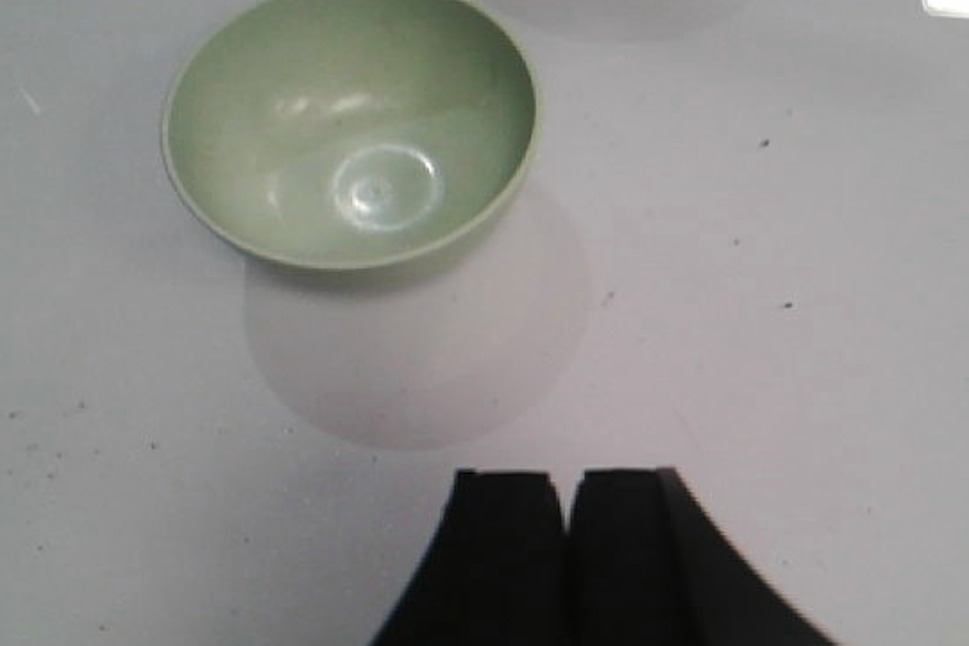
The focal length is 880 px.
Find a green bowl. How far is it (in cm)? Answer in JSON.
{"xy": [347, 131], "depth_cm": 39.0}
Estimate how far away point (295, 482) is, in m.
0.316
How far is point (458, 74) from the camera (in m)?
0.370
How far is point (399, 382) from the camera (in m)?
0.334
